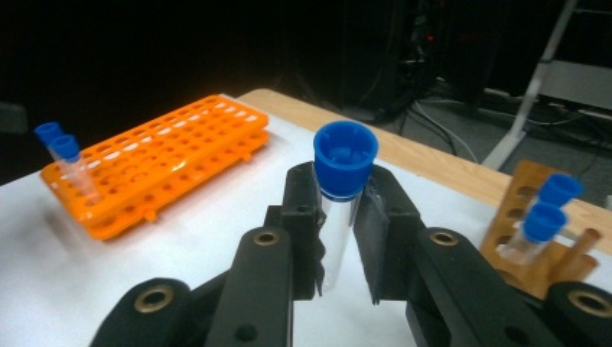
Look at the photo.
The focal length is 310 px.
1. After mirroring the image horizontally, which of the two has the larger x coordinate, the test tube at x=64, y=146 or the blue cap at x=345, y=140?
(A) the test tube
(B) the blue cap
A
2. Which direction, left or right as seen by the camera, moves the test tube horizontally farther from the blue cap at x=345, y=140?
(A) right
(B) left
B
3. With only the camera's flash lighting them and equally reflective surfaces, which should I tell someone will look dimmer, the blue cap at x=345, y=140 or the test tube?
(A) the blue cap
(B) the test tube
B
4. If both were identical tools, which would look smaller to this wrist camera, the test tube or the blue cap at x=345, y=140?
(A) the blue cap
(B) the test tube
B
